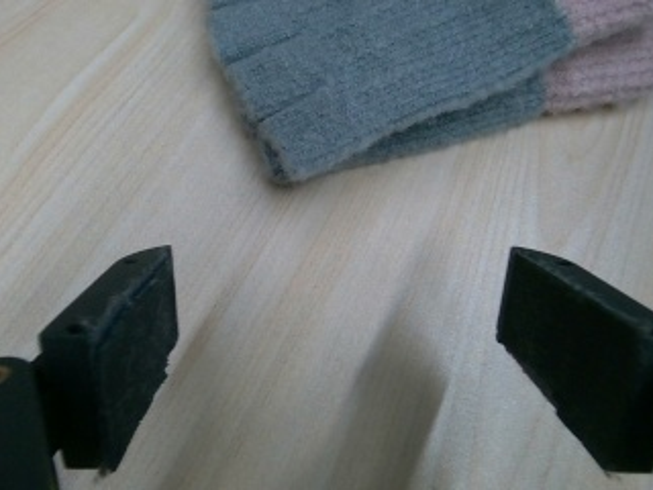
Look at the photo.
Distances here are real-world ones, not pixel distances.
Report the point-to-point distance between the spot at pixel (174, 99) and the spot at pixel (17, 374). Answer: ~10.9 cm.
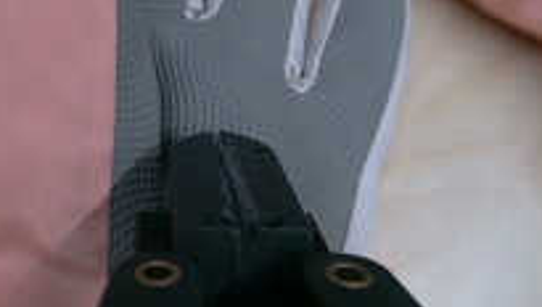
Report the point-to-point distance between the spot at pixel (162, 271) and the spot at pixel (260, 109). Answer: ~6.9 cm.
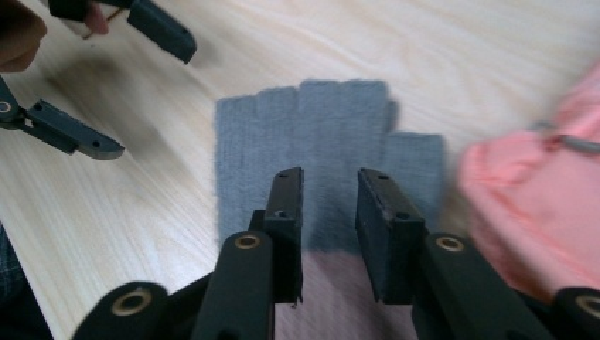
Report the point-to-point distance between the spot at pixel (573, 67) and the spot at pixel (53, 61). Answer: ~36.1 cm.
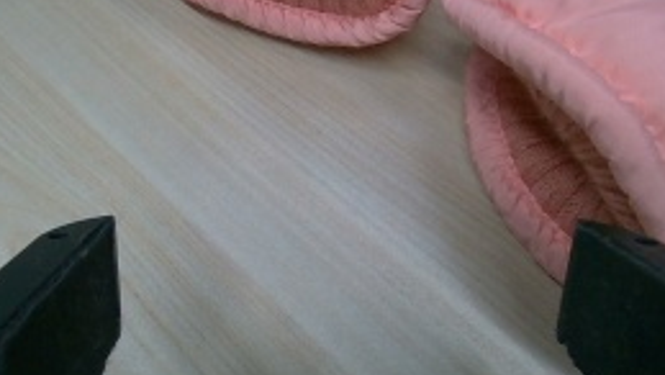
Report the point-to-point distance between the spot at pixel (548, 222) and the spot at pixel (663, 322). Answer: ~6.2 cm.
